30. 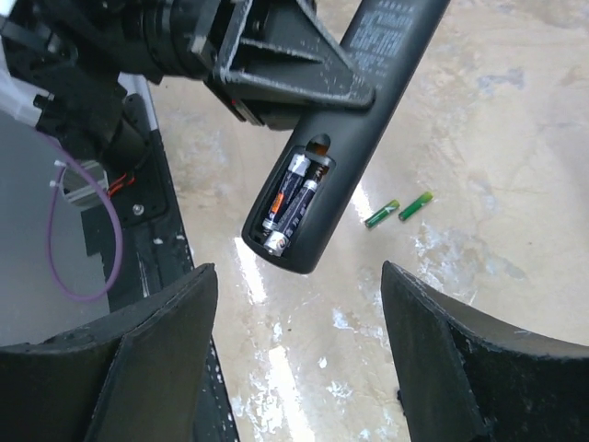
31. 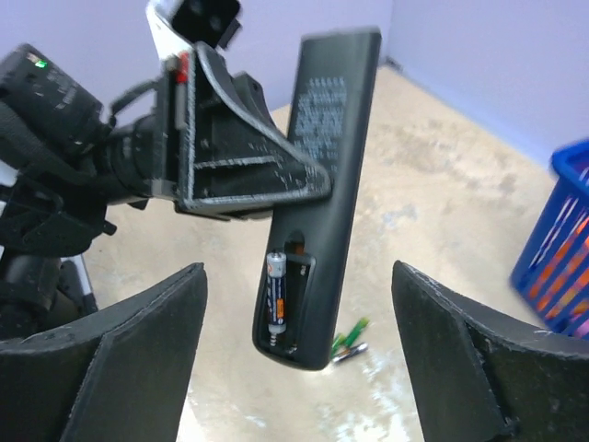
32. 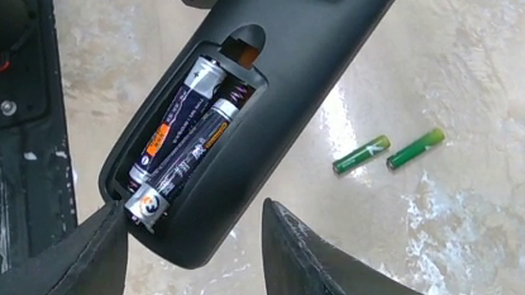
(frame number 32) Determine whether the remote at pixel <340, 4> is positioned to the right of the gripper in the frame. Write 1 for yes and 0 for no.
1
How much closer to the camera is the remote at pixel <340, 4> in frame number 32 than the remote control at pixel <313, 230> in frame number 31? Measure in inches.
2.0 inches
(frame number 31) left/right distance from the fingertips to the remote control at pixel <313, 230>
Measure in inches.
0.3 inches right
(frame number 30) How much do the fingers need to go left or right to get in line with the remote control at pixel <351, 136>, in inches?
1.1 inches right
